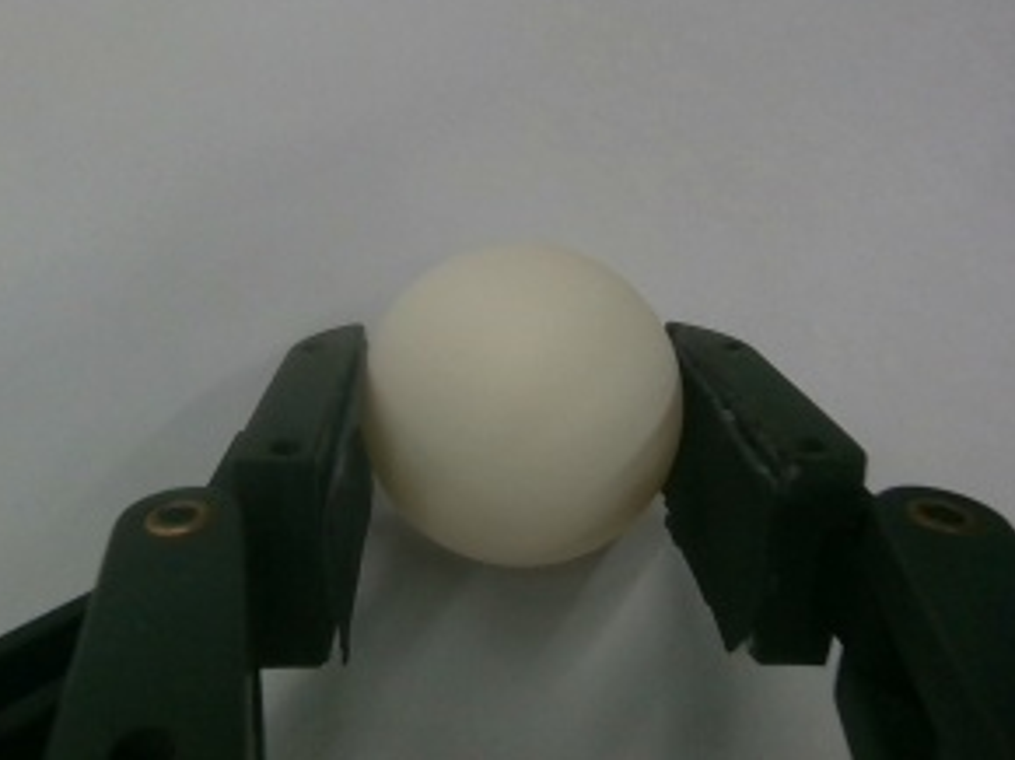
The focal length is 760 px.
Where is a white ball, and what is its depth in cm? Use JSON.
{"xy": [519, 383], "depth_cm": 6.9}
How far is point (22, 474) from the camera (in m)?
0.11
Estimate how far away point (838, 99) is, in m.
0.17
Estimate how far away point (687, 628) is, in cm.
10.5
